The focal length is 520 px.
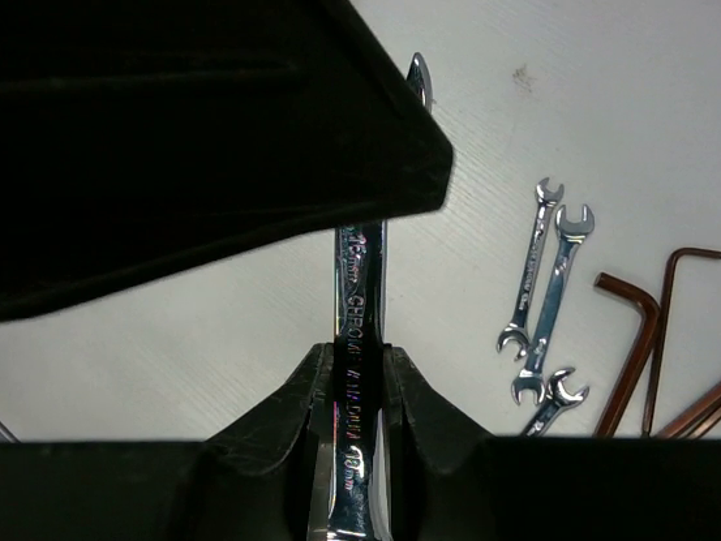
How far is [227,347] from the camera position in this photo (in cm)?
36.5

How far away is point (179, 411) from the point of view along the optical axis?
1.198 feet

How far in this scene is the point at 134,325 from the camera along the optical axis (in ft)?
1.240

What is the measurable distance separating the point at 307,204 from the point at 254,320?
0.974 feet

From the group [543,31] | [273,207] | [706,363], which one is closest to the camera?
[273,207]

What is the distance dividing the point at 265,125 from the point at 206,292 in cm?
32.0

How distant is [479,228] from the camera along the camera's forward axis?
0.346m

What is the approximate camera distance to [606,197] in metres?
0.335

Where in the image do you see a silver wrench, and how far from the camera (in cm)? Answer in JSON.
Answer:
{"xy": [360, 287], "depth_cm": 13.3}

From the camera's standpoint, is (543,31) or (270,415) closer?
(270,415)

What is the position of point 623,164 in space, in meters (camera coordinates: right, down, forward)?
(0.172, -0.069, 0.336)

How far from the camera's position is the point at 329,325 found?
0.355 m

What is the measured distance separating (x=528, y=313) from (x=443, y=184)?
26.9 centimetres

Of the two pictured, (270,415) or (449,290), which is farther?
(449,290)

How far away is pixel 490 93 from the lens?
1.164 feet

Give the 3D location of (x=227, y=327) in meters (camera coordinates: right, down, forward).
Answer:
(-0.095, 0.041, 0.366)

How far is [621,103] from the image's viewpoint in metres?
0.341

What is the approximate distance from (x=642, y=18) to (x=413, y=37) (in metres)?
0.152
